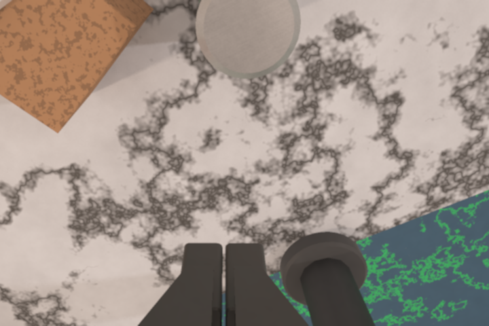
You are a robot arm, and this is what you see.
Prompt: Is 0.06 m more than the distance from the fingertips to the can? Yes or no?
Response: No

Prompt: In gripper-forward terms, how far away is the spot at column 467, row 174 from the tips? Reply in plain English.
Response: Depth-wise, along the approach, the spot at column 467, row 174 lies in front of the fingers by 0.263 m.

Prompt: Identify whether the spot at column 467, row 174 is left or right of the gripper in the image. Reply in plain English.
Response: In this image, the spot at column 467, row 174 sits on the gripper's right.

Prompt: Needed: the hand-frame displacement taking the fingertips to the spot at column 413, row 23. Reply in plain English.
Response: To land the fingertips on the spot at column 413, row 23, translate the gripper 0.154 m right, 0.027 m up and 0.259 m forward.

